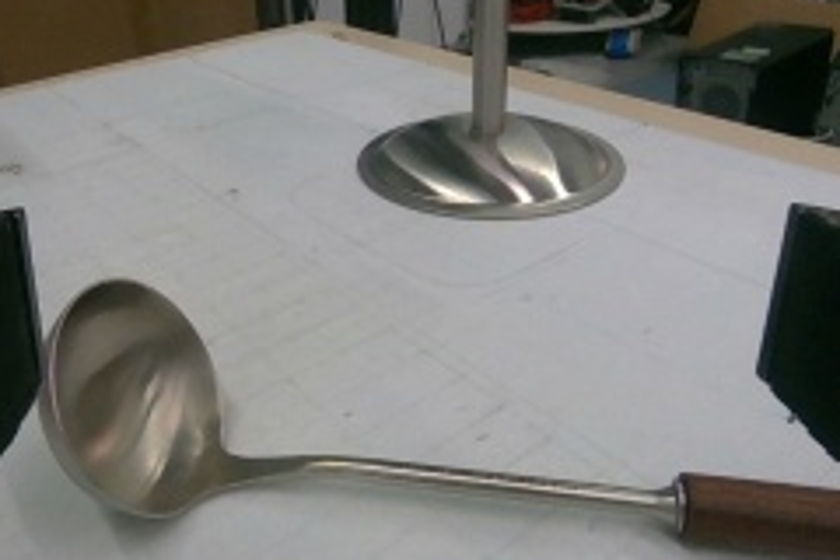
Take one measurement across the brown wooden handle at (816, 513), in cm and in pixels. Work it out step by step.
Real span ≈ 1.6 cm
Endpoints: (811, 556), (820, 490)
Span in the image = √((820 − 811)² + (556 − 490)²) = 67 px
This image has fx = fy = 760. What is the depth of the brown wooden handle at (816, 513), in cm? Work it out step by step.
Distance = focal length × real span ÷ span in the image = 760 × 1.6 ÷ 67 = 18.1 cm
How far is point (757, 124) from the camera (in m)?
1.60
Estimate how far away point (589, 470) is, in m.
0.22
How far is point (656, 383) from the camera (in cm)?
25.1
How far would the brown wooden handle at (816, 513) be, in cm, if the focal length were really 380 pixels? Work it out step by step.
Distance = focal length × real span ÷ span in the image = 380 × 1.6 ÷ 67 = 9.1 cm
